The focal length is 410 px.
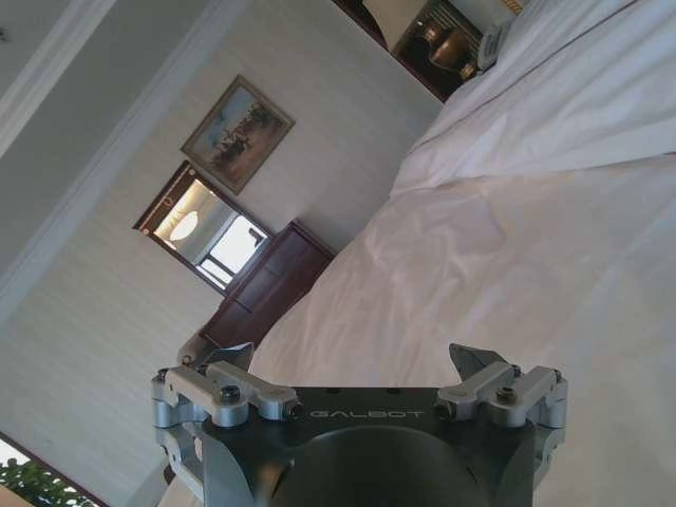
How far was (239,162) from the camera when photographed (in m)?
3.476

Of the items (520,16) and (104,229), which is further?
(104,229)

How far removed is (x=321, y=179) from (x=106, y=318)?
2.245 meters

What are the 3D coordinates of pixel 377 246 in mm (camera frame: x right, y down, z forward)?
(110, -26, 1032)

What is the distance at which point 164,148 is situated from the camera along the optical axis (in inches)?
135.56

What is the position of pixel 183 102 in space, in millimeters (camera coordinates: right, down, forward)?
(-1241, -1276, 3403)

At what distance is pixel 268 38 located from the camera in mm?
3359

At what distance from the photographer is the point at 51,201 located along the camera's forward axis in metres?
3.241

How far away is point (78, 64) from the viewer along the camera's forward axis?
98.60 inches

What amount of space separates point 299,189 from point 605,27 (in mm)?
3168

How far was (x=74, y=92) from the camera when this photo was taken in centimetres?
263.5

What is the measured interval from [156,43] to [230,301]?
1.987 meters

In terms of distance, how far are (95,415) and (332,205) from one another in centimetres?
285.5

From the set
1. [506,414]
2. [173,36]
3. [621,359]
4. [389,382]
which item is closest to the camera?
[506,414]

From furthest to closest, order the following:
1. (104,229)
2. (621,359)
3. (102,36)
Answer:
(104,229), (102,36), (621,359)

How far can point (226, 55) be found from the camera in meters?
3.367

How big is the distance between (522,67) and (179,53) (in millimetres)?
3318

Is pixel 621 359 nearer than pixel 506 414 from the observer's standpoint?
No

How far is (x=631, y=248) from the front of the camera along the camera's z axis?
313mm

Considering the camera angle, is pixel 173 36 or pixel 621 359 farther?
pixel 173 36

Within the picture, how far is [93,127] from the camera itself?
3.053 m

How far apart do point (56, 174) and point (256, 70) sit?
173.7 centimetres

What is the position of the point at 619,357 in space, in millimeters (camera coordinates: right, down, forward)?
(183, 64, 262)
